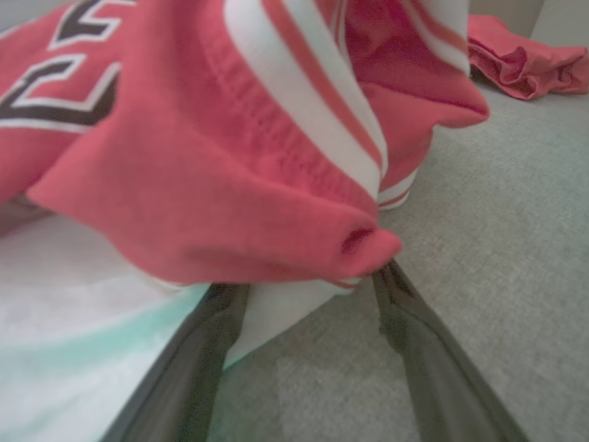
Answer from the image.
**Quick check: how far is pixel (187, 337) from pixel (565, 421) (mm)? Roughly is fine. Just the number.**
107

**Checking: how far is pixel (565, 421) from my camera right now (mm)? Roughly is fine. Just the number.**
76

**is the camera less than 50 mm away from pixel (354, 372)
Write 1 for yes and 0 for no.**
0

**So how far away from us is pixel (226, 299) in this picture (mm)? Roughly is fine. Just the number.**
81

**How far is pixel (187, 337) from where the picture was taken (mm)? Roughly is fine. Just the number.**
69

